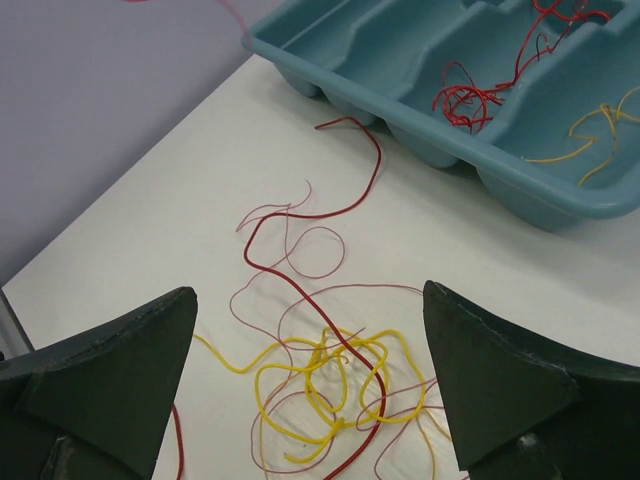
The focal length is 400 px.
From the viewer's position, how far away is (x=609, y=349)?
0.900 ft

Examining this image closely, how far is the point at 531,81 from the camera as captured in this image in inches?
13.37

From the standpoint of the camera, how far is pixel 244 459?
1.023 ft

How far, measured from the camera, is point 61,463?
0.07 m

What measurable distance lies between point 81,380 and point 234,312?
32.4cm

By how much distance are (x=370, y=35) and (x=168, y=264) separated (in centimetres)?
38.0

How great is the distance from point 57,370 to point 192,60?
690mm

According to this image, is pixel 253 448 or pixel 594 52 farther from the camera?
pixel 594 52

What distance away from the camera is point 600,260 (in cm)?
31.0

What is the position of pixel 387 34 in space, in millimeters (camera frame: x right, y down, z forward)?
(85, -271, 510)

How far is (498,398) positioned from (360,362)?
0.25 metres

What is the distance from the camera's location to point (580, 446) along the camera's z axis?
6.1 cm

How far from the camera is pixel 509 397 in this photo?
0.08 meters

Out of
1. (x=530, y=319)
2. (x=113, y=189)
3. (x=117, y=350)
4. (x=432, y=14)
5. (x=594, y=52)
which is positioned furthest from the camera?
(x=113, y=189)

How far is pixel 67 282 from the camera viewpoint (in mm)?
511

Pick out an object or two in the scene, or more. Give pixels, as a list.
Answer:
- teal divided tray (520,195)

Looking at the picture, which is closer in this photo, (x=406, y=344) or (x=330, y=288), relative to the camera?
(x=406, y=344)

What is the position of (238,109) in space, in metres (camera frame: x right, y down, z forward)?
(-0.131, -0.208, 0.616)
